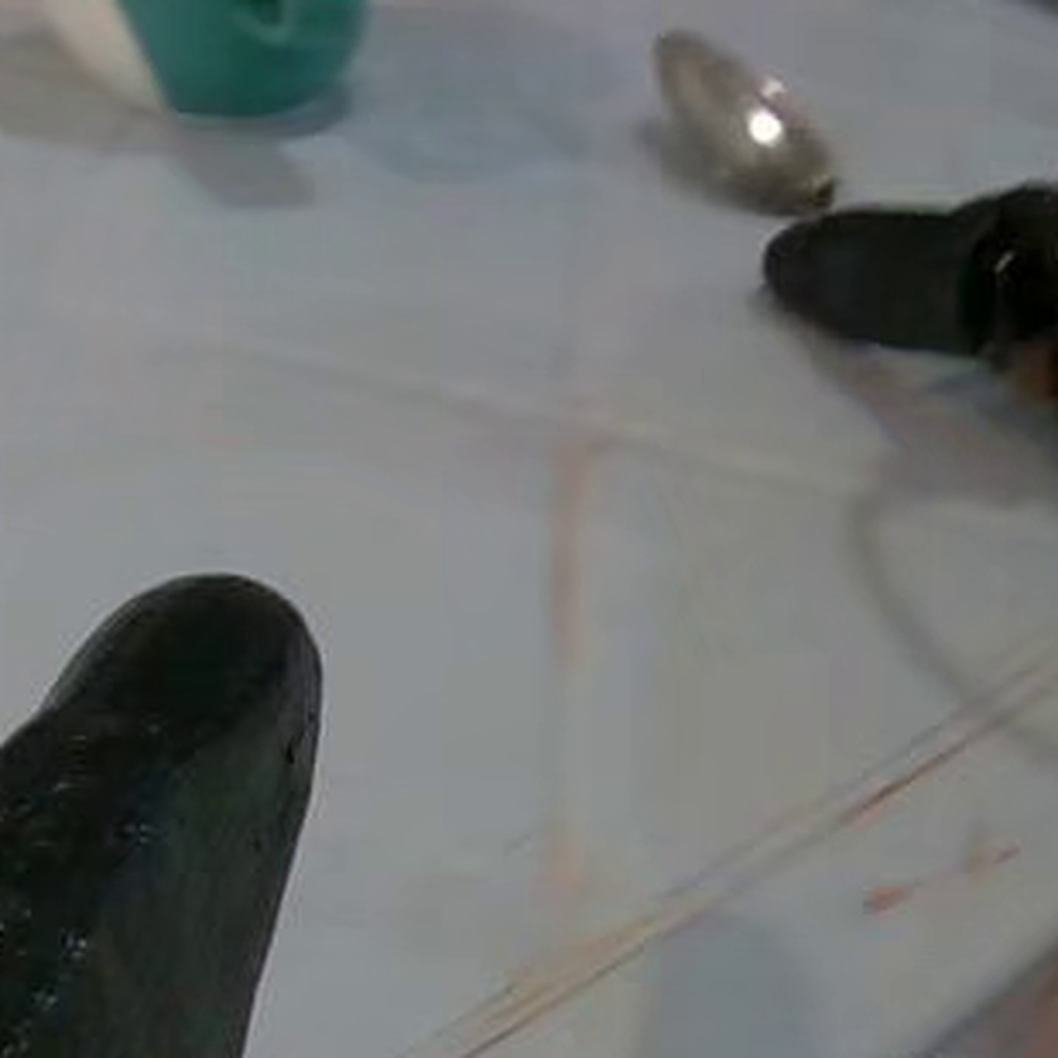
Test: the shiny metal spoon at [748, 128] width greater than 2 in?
Nope
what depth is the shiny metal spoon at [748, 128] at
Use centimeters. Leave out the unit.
34.3
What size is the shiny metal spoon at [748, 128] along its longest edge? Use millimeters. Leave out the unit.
55
